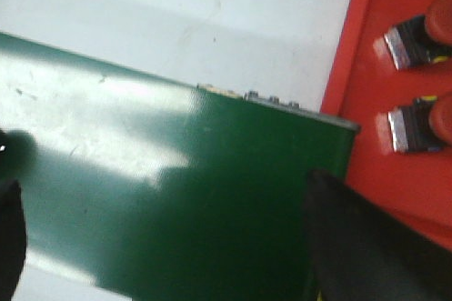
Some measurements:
Viewing the camera frame correctly, on which side of the gripper is the red button at pixel [433, 28], left or right? Format: JSON
Answer:
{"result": "right"}
If a spotlight crossed the photo starting at the left edge, would it light the red button at pixel [433, 28] after or before lighting the centre? Format: JSON
Answer:
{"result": "after"}
